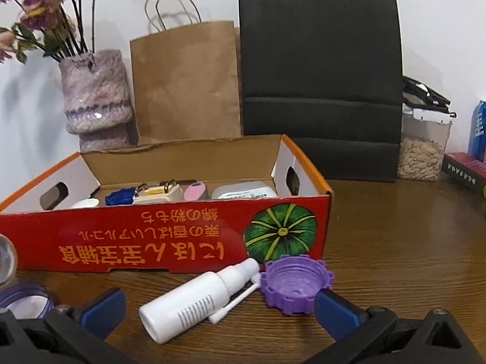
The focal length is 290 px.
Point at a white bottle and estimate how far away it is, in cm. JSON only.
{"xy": [171, 314], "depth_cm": 17.6}
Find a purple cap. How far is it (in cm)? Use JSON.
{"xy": [290, 286], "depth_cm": 20.4}
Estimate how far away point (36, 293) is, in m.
0.223
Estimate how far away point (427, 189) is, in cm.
39.0
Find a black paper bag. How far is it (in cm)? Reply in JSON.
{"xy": [321, 52], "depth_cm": 36.1}
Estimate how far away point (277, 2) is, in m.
0.338
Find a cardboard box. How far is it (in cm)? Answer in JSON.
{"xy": [199, 237], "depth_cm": 23.1}
